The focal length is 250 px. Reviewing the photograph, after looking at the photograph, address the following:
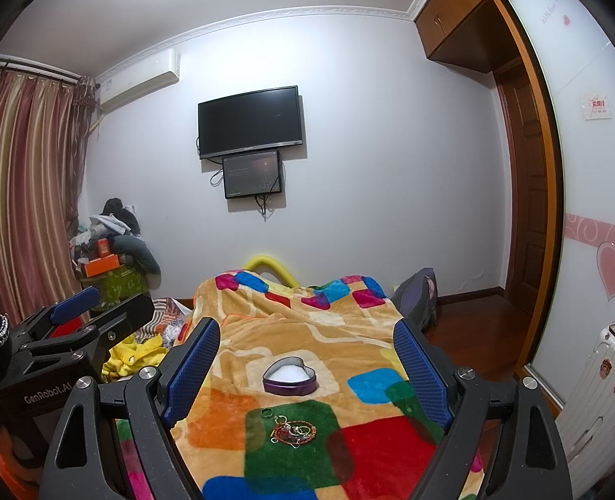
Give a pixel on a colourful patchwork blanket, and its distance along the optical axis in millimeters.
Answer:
(353, 442), 279 millimeters

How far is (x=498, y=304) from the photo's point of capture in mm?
1654

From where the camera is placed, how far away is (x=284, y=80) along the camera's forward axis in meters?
1.484

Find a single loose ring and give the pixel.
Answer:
(267, 412)

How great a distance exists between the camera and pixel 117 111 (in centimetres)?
149.5

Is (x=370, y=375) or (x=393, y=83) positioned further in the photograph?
(x=393, y=83)

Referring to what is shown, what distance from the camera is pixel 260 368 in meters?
0.495

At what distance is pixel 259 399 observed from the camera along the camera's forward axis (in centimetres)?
39.6

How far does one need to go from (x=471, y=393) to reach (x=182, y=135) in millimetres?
2026

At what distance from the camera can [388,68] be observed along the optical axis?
1.438m

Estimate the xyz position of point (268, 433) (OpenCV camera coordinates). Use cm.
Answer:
(-6.0, 28.7, 31.0)

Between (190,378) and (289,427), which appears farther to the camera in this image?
(289,427)

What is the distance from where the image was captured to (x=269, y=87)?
4.906ft

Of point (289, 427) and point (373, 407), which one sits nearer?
point (289, 427)

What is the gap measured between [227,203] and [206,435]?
158.4 centimetres

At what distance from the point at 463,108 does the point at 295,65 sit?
1347 mm

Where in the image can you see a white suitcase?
[595,393]

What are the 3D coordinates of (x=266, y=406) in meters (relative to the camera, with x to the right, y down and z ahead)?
(-0.072, 0.279, 0.381)

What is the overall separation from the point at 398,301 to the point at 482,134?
1.542 metres

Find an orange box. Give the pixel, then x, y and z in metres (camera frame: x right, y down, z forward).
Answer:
(102, 266), at (-1.407, 0.102, 1.290)

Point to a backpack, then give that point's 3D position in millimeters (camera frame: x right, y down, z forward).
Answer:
[419,296], at (729, 298, 1487)

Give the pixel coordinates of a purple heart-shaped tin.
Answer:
(289,378)

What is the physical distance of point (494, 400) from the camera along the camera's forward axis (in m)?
0.064
